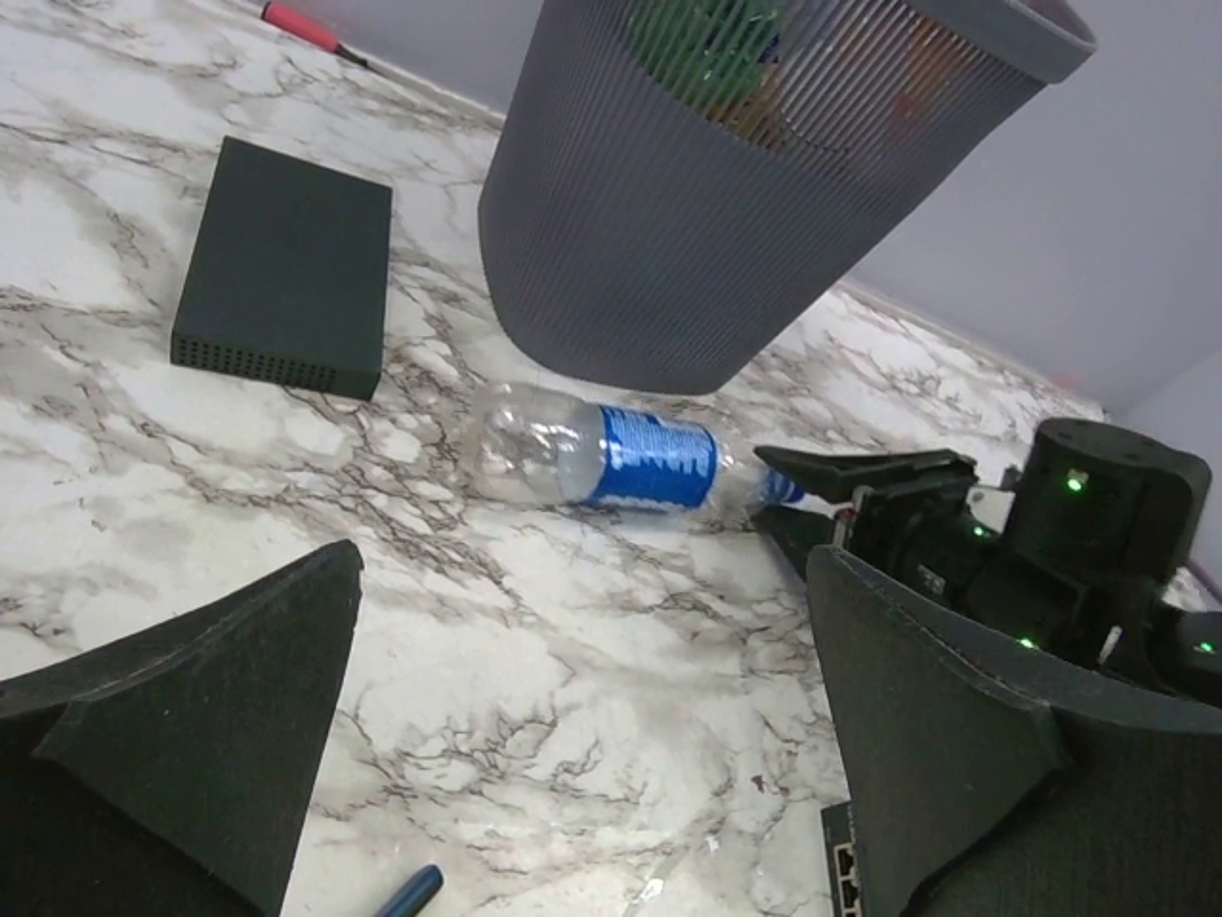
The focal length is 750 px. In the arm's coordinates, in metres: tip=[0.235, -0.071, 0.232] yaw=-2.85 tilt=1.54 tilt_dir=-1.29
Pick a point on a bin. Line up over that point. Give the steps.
Bin: at (728, 211)
Spot straight below the gripper: (356, 811)
Error right in the picture: about 0.100 m
Error up in the picture: about 0.272 m
Picture right, in the arm's axes = (cos(yaw), sin(yaw)) = (cos(-2.85), sin(-2.85)) = (-0.958, -0.287)
Picture up, in the arm's axes = (-sin(yaw), cos(yaw)) = (0.287, -0.958)
Move = error right * picture right + error up * picture up = 0.100 * (-0.958, -0.287) + 0.272 * (0.287, -0.958) = (-0.018, -0.289) m
Target = tip + move = (0.235, -0.071) + (-0.018, -0.289) = (0.217, -0.360) m
Distance to move = sqrt((-0.018)^2 + (-0.289)^2) = 0.290 m
Lined up before the move (within 0.02 m)? 0.290 >= 0.02, so no
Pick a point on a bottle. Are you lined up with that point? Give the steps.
Bottle: at (611, 457)
Spot straight below the gripper: (356, 811)
Error right in the picture: about 0.089 m
Error up in the picture: about 0.181 m
Picture right, in the arm's axes = (cos(yaw), sin(yaw)) = (cos(-2.85), sin(-2.85)) = (-0.958, -0.287)
Picture up, in the arm's axes = (-sin(yaw), cos(yaw)) = (0.287, -0.958)
Move = error right * picture right + error up * picture up = 0.089 * (-0.958, -0.287) + 0.181 * (0.287, -0.958) = (-0.033, -0.199) m
Target = tip + move = (0.235, -0.071) + (-0.033, -0.199) = (0.202, -0.270) m
Distance to move = sqrt((-0.033)^2 + (-0.199)^2) = 0.202 m
Lined up (within 0.02 m)? 0.202 >= 0.02, so no
